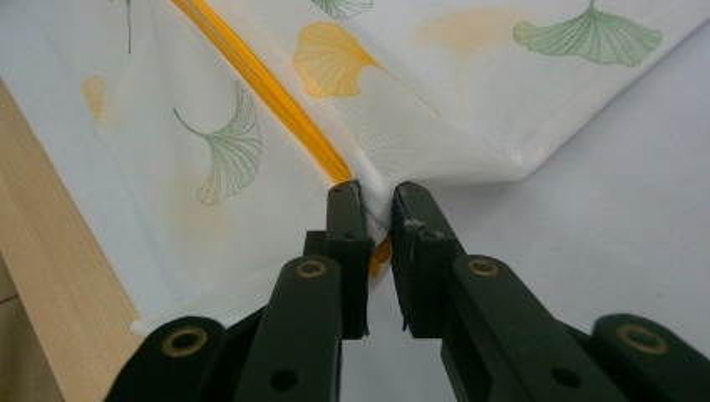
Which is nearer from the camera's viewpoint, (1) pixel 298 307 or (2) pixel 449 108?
(1) pixel 298 307

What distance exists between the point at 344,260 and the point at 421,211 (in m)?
0.02

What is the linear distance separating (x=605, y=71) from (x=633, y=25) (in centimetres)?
2.6

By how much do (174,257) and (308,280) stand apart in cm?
14.6

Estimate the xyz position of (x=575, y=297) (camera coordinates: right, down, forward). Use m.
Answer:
(0.081, 0.035, 0.132)

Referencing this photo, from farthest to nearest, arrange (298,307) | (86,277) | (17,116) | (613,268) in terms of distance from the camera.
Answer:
(17,116) → (86,277) → (613,268) → (298,307)

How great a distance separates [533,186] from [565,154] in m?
0.02

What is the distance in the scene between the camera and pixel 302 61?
5.96 inches

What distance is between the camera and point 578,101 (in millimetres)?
150

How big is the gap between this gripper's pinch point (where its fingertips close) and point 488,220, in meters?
0.06

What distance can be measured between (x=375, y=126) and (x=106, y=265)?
0.18 m

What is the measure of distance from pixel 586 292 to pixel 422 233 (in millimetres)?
92

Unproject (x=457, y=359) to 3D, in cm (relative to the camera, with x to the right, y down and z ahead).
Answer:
(2.0, 3.1, 7.0)

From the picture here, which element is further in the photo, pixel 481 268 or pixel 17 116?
pixel 17 116

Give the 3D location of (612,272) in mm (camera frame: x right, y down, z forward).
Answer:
(94, 26, 132)

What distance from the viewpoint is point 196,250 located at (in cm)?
18.4

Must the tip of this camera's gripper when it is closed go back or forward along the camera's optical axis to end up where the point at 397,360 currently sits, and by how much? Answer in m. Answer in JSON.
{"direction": "forward", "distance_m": 0.029}

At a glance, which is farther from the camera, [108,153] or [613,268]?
[108,153]

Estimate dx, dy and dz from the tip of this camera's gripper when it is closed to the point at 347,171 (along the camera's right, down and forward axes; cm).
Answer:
(-1.1, -1.6, 1.3)

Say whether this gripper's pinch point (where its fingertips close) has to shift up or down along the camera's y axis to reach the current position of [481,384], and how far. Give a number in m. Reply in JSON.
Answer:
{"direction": "down", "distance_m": 0.025}

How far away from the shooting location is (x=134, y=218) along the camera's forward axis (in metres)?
0.20

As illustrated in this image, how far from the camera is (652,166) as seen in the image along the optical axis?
13.9cm

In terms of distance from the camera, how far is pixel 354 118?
12.9 centimetres

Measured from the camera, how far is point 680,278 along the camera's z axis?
0.12 meters

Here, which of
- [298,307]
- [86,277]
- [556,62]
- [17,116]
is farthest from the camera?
[17,116]

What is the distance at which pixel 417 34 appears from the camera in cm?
18.8

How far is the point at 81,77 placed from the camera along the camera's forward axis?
0.25 meters
